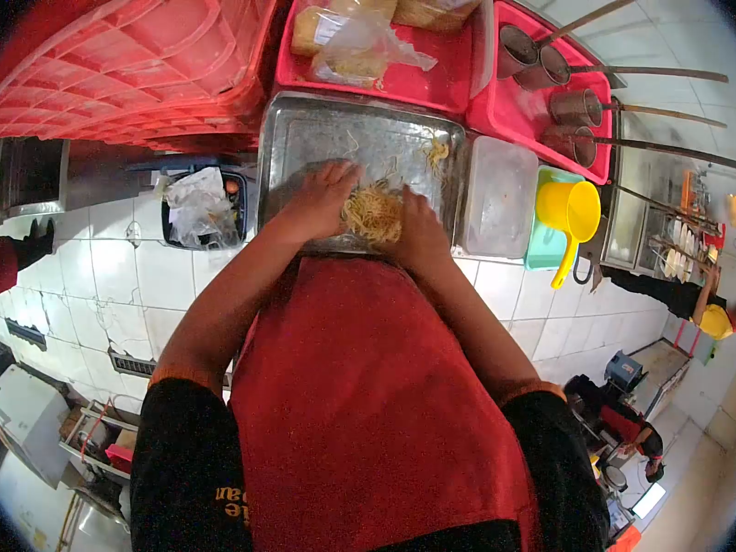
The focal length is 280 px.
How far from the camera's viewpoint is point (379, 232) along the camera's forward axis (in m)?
0.520

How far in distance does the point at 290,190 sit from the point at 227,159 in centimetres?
49.3

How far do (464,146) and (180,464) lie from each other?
2.269ft

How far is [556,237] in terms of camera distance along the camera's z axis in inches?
25.43

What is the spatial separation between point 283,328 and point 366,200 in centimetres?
28.1

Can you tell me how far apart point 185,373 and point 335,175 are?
1.203 feet

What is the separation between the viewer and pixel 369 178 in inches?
20.22

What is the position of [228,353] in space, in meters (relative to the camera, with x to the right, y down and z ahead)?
(-0.169, 0.093, 0.305)

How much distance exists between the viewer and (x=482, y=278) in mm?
1662

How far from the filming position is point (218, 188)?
32.19 inches

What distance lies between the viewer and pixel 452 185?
1.732 ft

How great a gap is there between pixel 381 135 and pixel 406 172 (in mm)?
86

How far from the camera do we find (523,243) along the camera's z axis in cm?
55.6

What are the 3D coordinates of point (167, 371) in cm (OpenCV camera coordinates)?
(-22.0, 10.4, 23.9)

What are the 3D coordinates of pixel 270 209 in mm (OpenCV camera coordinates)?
(-180, -123, 492)

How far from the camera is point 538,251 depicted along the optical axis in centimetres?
63.7

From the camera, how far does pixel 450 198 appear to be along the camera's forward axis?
0.536 meters

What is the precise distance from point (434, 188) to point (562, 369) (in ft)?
8.617
